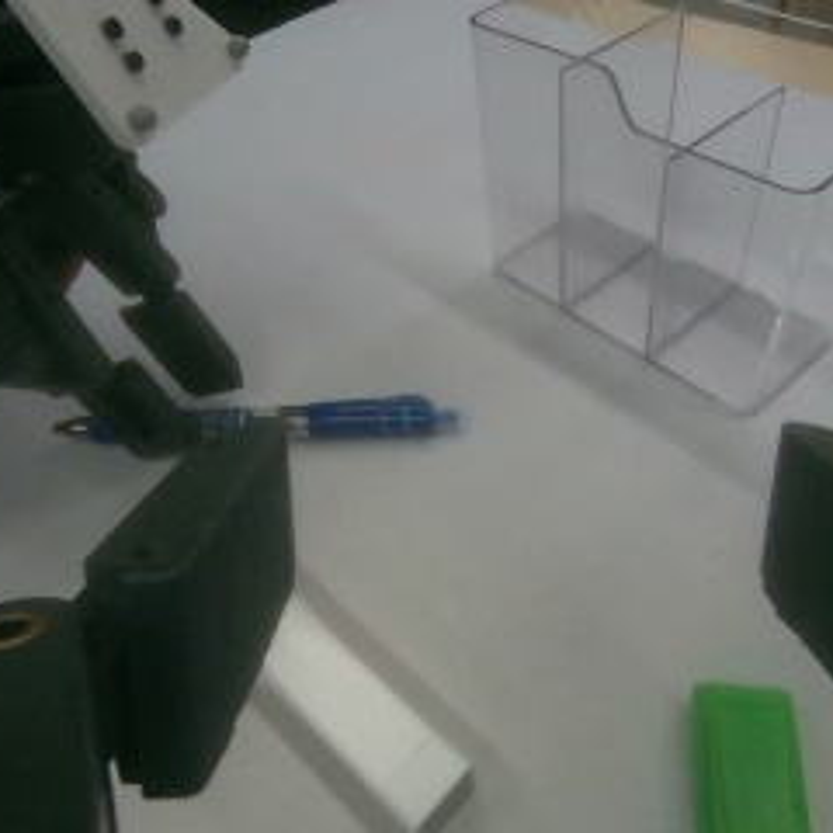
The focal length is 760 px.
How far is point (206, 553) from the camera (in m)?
0.070
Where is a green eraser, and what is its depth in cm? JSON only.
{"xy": [747, 758], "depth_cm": 16.9}
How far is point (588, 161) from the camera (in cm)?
23.7
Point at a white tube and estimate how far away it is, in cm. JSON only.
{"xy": [359, 713], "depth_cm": 17.9}
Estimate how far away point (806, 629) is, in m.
0.090
